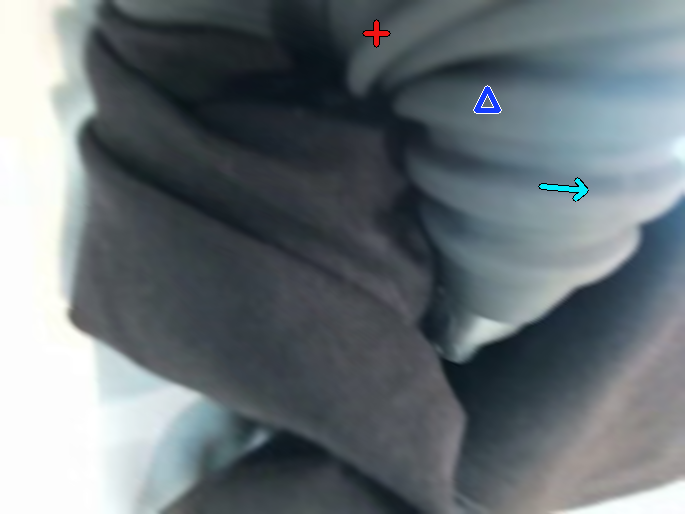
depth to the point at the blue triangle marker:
71 millimetres
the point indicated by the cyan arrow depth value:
66 millimetres
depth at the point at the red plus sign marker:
56 millimetres
